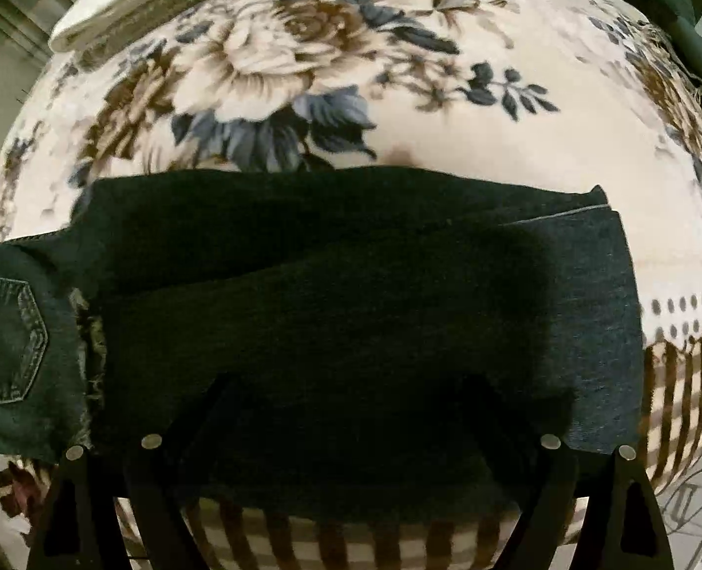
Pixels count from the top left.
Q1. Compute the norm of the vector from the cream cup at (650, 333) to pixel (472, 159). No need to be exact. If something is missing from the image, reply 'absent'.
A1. absent

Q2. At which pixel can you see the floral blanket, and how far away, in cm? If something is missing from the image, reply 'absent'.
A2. (263, 58), 17 centimeters

